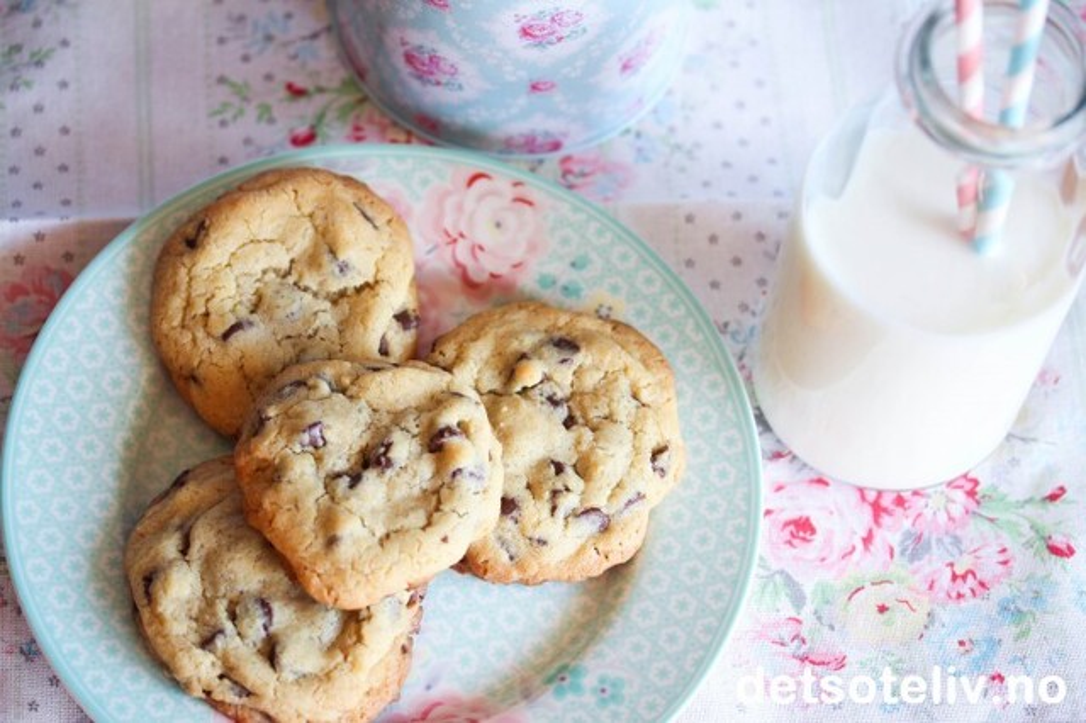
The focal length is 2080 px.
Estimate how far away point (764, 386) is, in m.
0.59
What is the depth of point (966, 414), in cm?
55.2
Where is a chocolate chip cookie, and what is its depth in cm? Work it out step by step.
Position in the image: (569, 438)
Endpoints: (545, 306), (586, 577)
Span in pixels = sqrt((586 - 545)^2 + (577 - 306)^2) = 274 px
Physical span: about 7.2 cm
Distance = focal length * physical span / span in pixels = 2080 * 7.2 / 274 = 54.7 cm
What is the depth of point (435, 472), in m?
0.51
